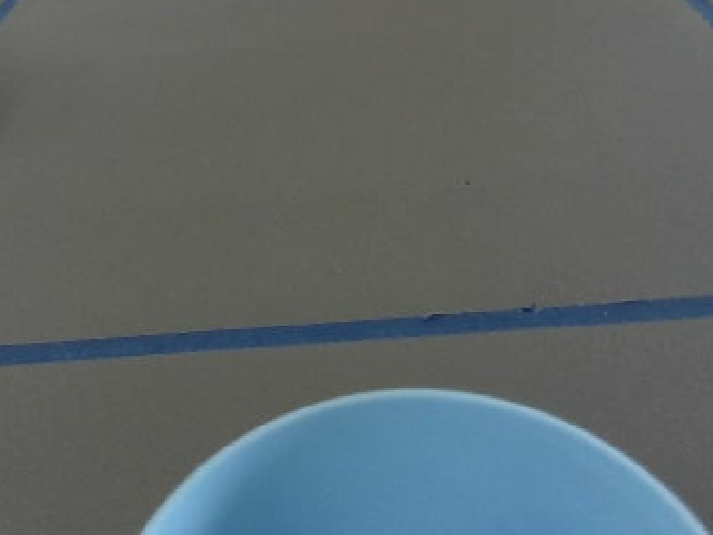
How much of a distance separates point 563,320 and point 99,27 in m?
0.357

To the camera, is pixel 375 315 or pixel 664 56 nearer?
pixel 375 315

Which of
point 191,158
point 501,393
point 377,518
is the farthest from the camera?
point 191,158

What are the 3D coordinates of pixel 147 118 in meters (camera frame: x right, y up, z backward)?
(-0.099, 0.070, -0.412)

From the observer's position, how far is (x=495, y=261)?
12.00 inches

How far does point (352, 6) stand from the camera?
1.667ft

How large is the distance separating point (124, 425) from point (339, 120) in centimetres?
19.1

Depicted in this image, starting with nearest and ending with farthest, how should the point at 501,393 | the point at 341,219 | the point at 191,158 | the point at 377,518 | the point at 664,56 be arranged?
the point at 377,518
the point at 501,393
the point at 341,219
the point at 191,158
the point at 664,56

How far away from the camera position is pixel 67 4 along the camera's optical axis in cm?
54.9

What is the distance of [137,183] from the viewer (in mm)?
363

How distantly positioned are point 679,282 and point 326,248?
11.8 centimetres

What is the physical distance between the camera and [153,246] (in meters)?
0.325

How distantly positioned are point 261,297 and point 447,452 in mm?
170

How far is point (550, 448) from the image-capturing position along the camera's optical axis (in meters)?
0.127

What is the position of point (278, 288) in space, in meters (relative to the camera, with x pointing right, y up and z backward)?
(-0.027, -0.007, -0.301)

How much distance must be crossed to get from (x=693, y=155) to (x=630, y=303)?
0.325 feet

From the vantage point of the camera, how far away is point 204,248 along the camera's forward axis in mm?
323

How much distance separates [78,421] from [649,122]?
258 millimetres

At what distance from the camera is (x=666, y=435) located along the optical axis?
24.0 cm

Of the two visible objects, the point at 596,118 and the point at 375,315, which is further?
the point at 596,118

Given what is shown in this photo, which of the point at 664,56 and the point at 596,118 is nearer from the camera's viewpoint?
the point at 596,118

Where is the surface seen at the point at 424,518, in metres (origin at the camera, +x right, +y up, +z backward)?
(0.011, -0.039, -0.141)

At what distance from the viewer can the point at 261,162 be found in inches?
14.61
